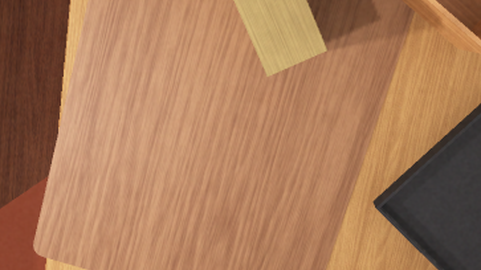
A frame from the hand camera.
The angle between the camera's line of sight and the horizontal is 78 degrees.
